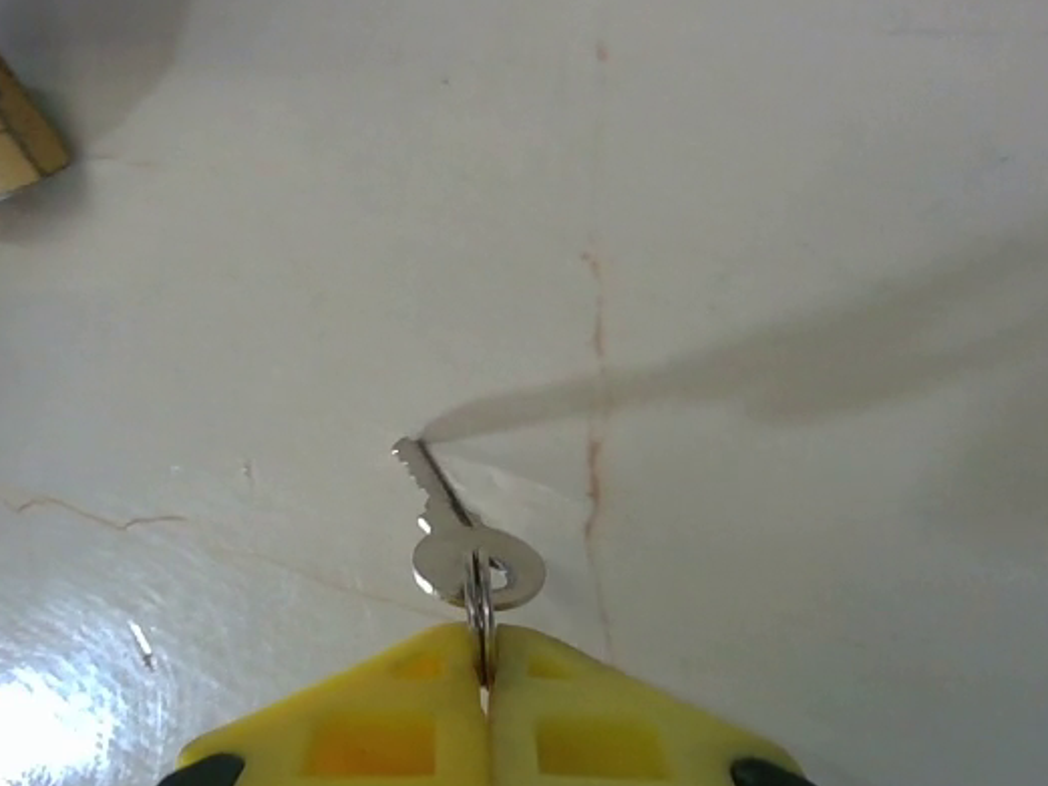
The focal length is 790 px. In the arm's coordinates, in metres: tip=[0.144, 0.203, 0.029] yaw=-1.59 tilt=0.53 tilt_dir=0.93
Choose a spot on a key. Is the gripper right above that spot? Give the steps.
Key: at (461, 537)
Where the gripper would land: (541, 611)
Gap right in the image: about -0.007 m
Gap up in the image: about 0.013 m
Image right, in the arm's axes = (cos(yaw), sin(yaw)) = (cos(-1.59), sin(-1.59)) = (-0.019, -1.000)
Image up, in the arm's axes = (-sin(yaw), cos(yaw)) = (1.000, -0.019)
Move = gap right * image right + gap up * image up = -0.007 * (-0.019, -1.000) + 0.013 * (1.000, -0.019) = (0.013, 0.007) m
New position = tip + move = (0.144, 0.203) + (0.013, 0.007) = (0.157, 0.210) m
Distance to move = sqrt(0.013^2 + 0.007^2) = 0.015 m
Lined up (within 0.02 m)? 0.015 < 0.02, so yes
